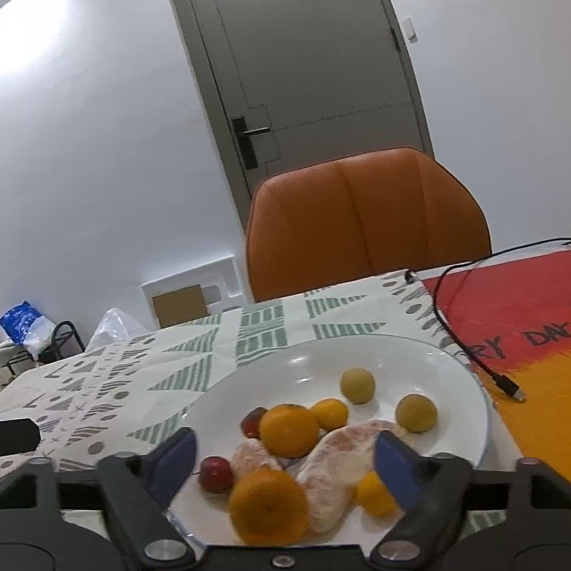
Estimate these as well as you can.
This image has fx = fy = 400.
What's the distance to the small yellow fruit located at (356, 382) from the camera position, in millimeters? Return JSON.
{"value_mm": 291}
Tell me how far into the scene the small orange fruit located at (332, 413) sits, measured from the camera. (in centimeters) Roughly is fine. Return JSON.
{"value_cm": 27}
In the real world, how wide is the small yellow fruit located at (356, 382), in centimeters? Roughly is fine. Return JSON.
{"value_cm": 3}
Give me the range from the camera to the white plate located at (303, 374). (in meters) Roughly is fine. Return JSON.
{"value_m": 0.33}
